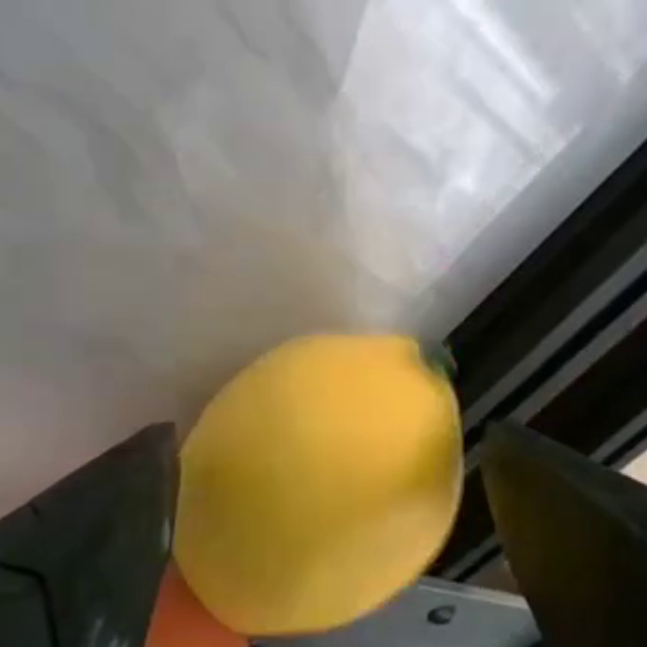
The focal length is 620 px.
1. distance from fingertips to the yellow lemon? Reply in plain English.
Looks like 0.3 in.
